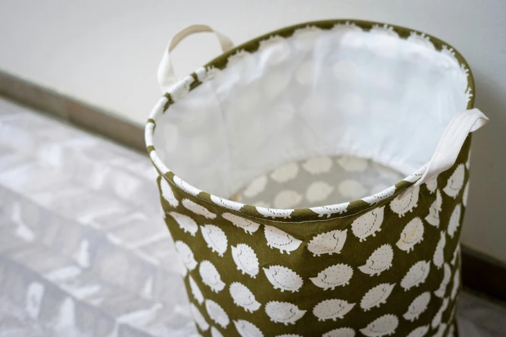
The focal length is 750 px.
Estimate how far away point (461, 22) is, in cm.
85.0
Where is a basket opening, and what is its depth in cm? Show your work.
Position in the image: (313, 107)
Endpoints: (153, 141), (466, 79)
Apparent span = √((466 − 153)² + (141 − 79)²) = 319 px
Actual span ≈ 40.9 cm
Distance = focal length × actual span / apparent span = 750 × 40.9 / 319 = 96.2 cm
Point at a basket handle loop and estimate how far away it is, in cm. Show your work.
Position in the image: (452, 142)
Endpoints: (414, 186), (477, 109)
Apparent span = √((477 − 414)² + (186 − 109)²) = 99 px
Actual span ≈ 9.2 cm
Distance = focal length × actual span / apparent span = 750 × 9.2 / 99 = 69.7 cm
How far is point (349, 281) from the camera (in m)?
0.736
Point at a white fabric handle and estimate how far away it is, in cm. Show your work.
Position in the image: (167, 61)
Endpoints: (158, 75), (213, 29)
Apparent span = √((213 − 158)² + (75 − 29)²) = 72 px
Actual span ≈ 8.3 cm
Distance = focal length × actual span / apparent span = 750 × 8.3 / 72 = 86.5 cm
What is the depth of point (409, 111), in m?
0.950
